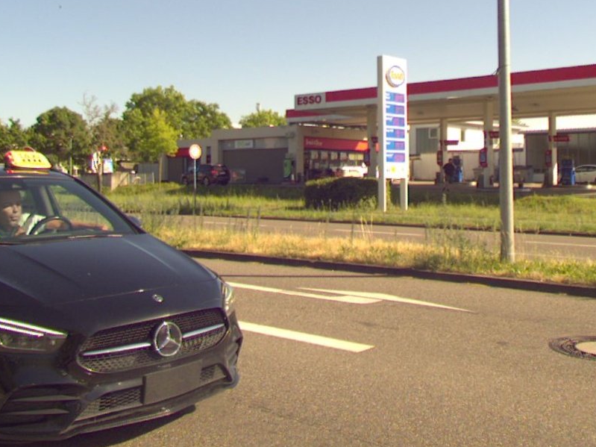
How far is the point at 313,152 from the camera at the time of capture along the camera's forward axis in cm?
5653

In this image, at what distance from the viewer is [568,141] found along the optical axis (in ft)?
153

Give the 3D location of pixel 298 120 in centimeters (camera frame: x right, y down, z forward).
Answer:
(6, -735, 5404)

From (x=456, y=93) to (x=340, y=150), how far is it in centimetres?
2118

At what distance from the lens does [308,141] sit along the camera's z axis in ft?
183

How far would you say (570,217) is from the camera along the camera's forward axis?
27447 millimetres

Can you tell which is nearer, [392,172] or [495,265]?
[495,265]

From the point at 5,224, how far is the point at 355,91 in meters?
37.6

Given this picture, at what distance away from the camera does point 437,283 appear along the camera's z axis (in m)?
9.56

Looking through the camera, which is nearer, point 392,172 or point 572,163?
point 392,172

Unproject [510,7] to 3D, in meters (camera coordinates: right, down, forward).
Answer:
(2.82, -2.77, 9.62)

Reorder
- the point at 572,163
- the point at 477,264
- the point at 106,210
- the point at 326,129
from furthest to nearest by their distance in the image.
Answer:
1. the point at 326,129
2. the point at 572,163
3. the point at 477,264
4. the point at 106,210

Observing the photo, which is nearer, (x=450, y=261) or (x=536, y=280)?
(x=536, y=280)

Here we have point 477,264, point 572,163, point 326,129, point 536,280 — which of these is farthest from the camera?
point 326,129

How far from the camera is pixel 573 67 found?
111ft

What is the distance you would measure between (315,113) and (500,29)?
36967 mm

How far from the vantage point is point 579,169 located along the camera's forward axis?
54445 millimetres

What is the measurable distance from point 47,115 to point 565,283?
231ft

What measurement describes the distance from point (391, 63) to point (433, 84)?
8.44 metres

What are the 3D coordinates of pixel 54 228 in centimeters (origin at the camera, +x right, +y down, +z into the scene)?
(-197, 4, 606)

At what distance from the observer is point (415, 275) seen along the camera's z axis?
997 centimetres

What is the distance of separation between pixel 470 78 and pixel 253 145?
2372 cm

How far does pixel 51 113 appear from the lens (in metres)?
72.7
